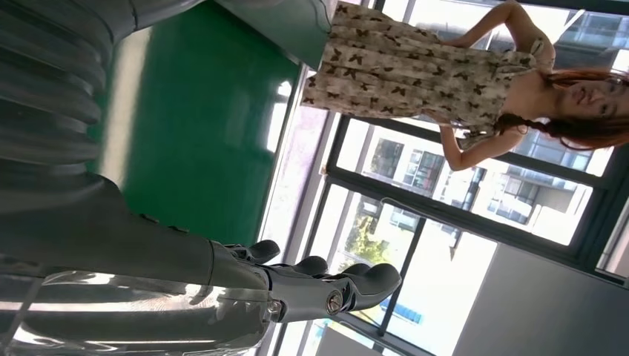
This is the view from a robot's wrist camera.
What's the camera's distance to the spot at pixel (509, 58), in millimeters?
1007 millimeters.
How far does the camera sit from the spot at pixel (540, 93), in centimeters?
99.2 centimeters.
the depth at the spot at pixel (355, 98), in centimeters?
116.7 centimeters.
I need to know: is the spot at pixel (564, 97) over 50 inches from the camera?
No.
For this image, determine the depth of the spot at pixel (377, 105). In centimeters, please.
116.1 centimeters.
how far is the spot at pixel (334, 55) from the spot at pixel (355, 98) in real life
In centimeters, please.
16.5 centimeters.
